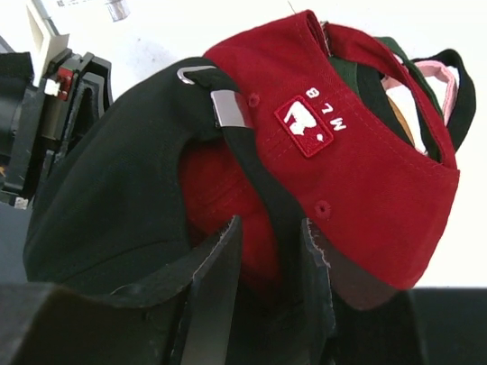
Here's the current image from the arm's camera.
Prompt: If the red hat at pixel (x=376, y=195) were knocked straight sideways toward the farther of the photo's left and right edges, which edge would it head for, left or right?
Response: left

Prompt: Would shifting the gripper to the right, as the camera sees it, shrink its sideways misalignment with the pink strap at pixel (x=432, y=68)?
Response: yes

